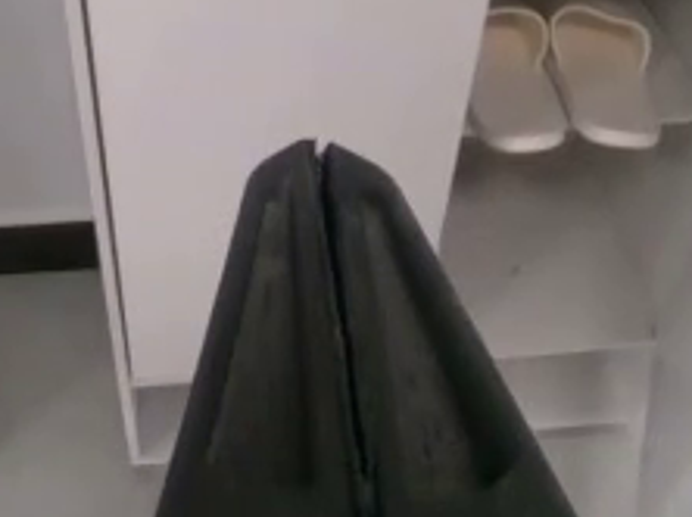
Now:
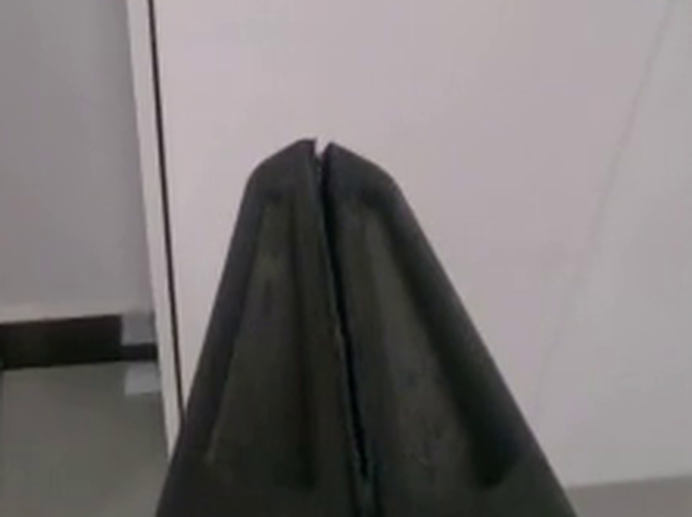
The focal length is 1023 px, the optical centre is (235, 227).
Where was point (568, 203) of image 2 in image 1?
[444, 75]
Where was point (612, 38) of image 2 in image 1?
out of view
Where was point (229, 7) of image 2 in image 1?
out of view
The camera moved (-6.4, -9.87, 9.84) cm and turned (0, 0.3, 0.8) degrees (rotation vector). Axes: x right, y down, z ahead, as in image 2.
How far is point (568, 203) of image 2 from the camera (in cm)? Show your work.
Same point in image 1: (444, 75)
Lens distortion: small
With the camera's turn undone = (444, 75) rotated by (0, -0.3, -0.8) degrees = (436, 72)
Parallax in x = 436 - 568 = -132 px
Pixels from centre = 436 - 235 = 201 px
Depth = (focal length * move right - pixels from centre * move ahead) / parallax = (1023 * (-6.4) - 201 * 9.84) / (-132) = (-6547.2 - 1977.84) / (-132) = -8525.04 / (-132) = 64.6 cm
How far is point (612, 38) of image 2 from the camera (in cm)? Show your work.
Same point in image 1: out of view, so can't triangulate
Depth: about 55.3 cm
